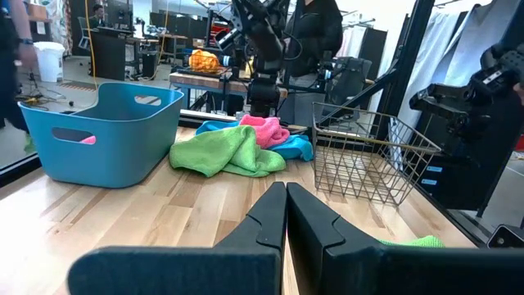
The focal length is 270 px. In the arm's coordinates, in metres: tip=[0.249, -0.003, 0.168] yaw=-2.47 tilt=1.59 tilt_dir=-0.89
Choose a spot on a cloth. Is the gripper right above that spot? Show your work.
Cloth: pixel (224, 150)
Spot straight below the gripper: below the image
Gap right in the image ~ -0.073 m
Gap up in the image ~ 0.394 m
Image right, in the arm's axes = (cos(yaw), sin(yaw)) = (cos(-2.47), sin(-2.47)) = (-0.783, -0.622)
Image up, in the arm's axes = (-sin(yaw), cos(yaw)) = (0.622, -0.783)
Move = gap right * image right + gap up * image up = -0.073 * (-0.783, -0.622) + 0.394 * (0.622, -0.783) = (0.302, -0.263) m
New position = tip + move = (0.249, -0.003) + (0.302, -0.263) = (0.551, -0.266) m
Distance to move = sqrt(0.302**2 + (-0.263)**2) = 0.400 m
Lined up (within 0.02 m)? 0.400 >= 0.02, so no
